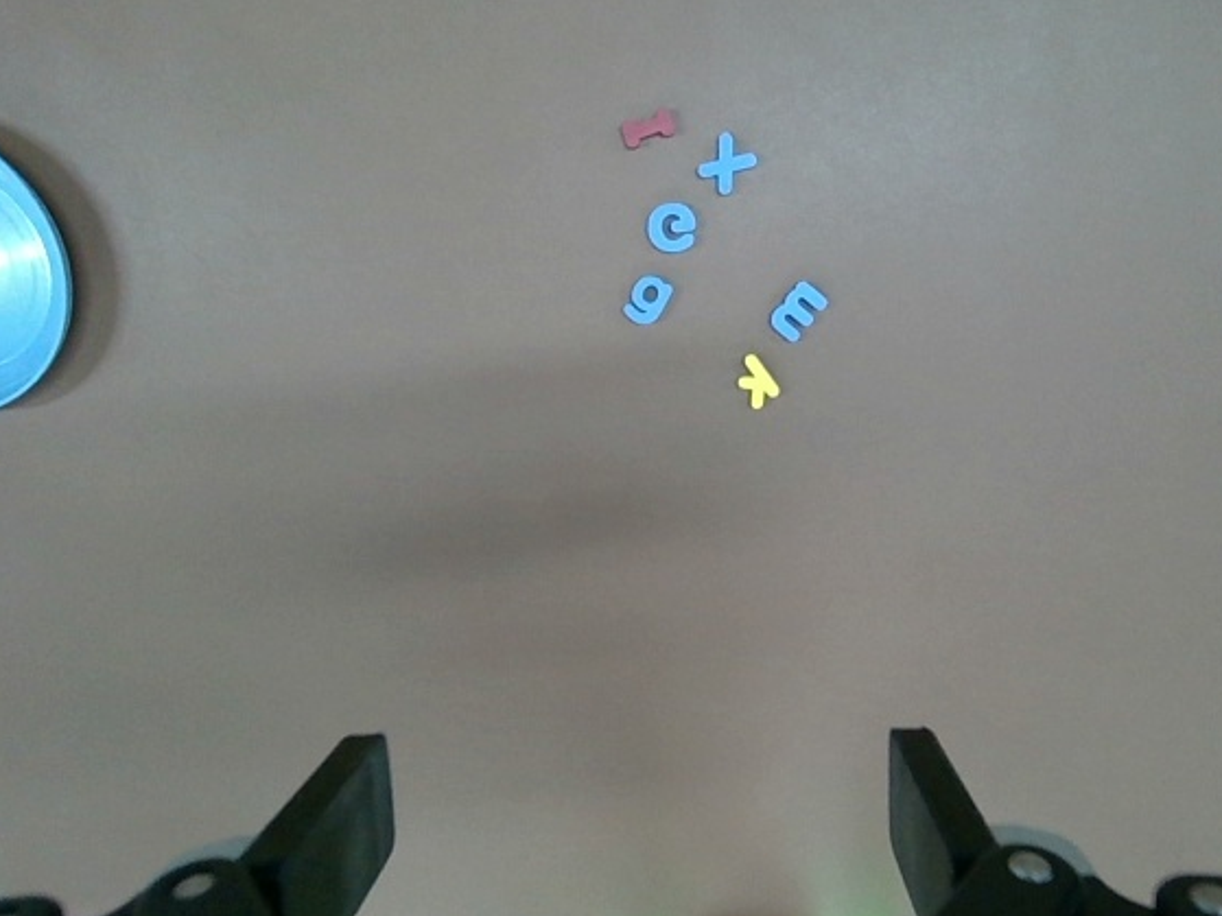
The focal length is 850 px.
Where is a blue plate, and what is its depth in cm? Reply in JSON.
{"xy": [29, 256], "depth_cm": 56.6}
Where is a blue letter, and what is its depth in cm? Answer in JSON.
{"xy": [672, 215], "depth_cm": 55.4}
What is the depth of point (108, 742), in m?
0.666
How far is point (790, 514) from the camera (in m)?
0.601
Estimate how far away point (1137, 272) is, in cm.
55.1
